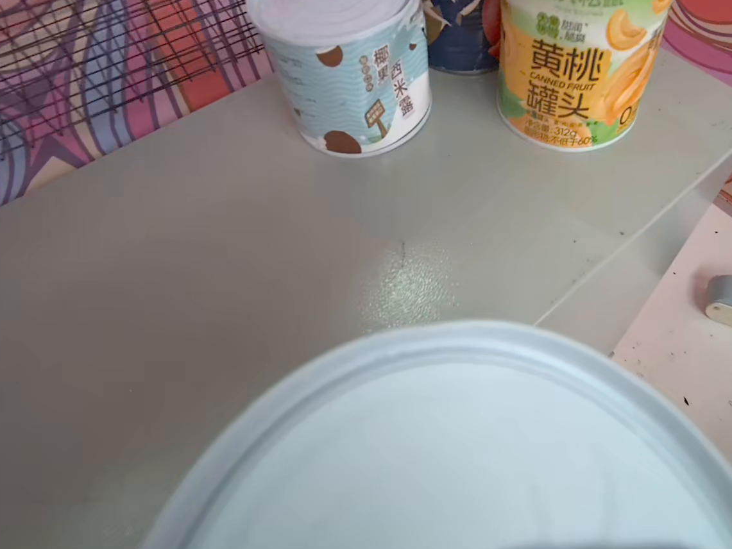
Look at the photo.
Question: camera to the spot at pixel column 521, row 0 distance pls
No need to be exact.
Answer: About 15 cm from the camera.

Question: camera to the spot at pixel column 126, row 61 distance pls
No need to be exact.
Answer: About 41 cm from the camera.

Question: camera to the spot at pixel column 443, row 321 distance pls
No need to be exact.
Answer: About 17 cm from the camera.

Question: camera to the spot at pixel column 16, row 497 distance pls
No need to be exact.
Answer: About 18 cm from the camera.

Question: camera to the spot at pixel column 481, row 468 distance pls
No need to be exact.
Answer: About 11 cm from the camera.

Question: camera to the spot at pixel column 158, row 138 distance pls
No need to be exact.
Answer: About 26 cm from the camera.

